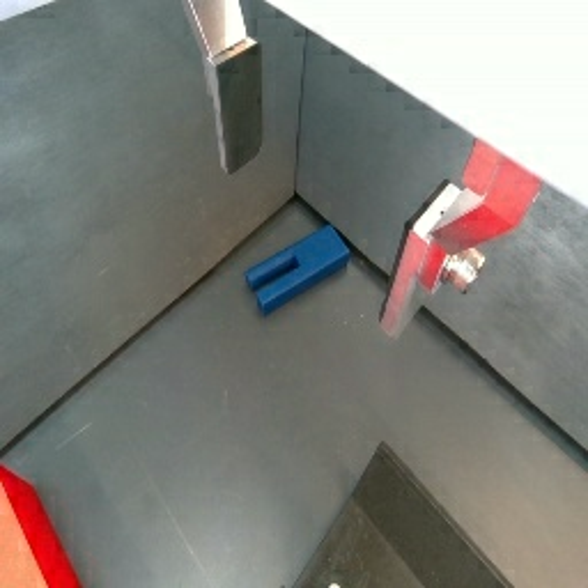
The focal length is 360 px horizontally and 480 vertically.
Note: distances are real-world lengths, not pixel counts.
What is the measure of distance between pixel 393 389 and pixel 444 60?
0.268 m

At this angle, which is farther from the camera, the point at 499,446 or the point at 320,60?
the point at 320,60

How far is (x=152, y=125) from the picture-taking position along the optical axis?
1.068 ft

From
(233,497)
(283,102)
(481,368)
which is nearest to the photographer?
(233,497)

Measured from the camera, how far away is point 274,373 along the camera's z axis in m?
0.318

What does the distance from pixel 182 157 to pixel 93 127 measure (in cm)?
7.6

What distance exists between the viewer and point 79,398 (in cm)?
30.5

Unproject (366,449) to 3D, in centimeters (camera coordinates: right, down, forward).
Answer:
(6.3, 9.2, 28.7)

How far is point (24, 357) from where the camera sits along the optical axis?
0.284 metres

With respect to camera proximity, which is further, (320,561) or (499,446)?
(499,446)

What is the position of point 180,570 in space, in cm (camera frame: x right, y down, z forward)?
(-7.4, 14.3, 24.7)

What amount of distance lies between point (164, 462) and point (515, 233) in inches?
12.69

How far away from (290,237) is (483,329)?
198mm

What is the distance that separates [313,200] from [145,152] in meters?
0.175

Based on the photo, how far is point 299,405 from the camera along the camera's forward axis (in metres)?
0.304

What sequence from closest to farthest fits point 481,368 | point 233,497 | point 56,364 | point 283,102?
point 233,497 < point 56,364 < point 481,368 < point 283,102

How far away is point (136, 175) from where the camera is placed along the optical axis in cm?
32.1

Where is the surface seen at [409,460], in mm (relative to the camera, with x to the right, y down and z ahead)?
(97, 97, 283)

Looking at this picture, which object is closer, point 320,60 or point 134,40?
point 134,40

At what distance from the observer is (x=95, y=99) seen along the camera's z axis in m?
0.301

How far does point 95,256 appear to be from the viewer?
12.06 inches

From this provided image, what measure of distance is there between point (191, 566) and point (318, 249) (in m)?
0.233

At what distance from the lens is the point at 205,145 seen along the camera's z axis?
35.2 centimetres
